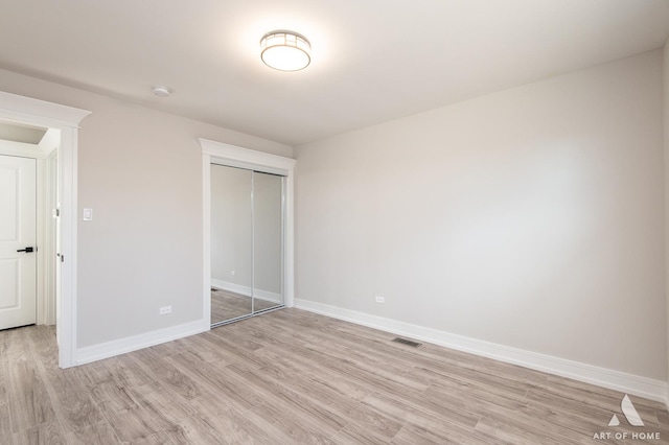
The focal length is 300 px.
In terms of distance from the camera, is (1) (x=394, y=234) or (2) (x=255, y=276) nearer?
(1) (x=394, y=234)

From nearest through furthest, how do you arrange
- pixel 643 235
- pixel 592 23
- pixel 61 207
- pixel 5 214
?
pixel 592 23 < pixel 643 235 < pixel 61 207 < pixel 5 214

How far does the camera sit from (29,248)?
12.9ft

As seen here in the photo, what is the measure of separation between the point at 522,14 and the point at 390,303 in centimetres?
311

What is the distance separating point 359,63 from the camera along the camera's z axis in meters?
2.49

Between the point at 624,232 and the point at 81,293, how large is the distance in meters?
4.87

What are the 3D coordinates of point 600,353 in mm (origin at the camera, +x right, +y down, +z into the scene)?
(2229, 1099, 2529)

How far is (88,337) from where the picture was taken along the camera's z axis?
117 inches

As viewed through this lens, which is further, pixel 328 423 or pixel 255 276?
pixel 255 276

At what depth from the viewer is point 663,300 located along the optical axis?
7.53ft

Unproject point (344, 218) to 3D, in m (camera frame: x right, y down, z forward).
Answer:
(0.14, -0.05, 4.38)

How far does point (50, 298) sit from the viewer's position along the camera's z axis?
13.2 ft

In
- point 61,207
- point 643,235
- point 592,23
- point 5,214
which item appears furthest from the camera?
point 5,214

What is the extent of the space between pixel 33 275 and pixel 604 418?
6.15 m

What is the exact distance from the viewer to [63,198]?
284cm

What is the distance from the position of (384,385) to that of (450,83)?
279 cm

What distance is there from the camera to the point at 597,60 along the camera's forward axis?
246 centimetres

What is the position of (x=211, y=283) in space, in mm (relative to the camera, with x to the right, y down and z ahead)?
(-1632, 813, 4012)

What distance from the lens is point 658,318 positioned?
2.31 meters

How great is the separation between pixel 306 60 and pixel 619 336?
10.9 feet

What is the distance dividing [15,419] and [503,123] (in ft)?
15.2

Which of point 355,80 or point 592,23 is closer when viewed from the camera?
point 592,23

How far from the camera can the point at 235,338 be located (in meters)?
3.57
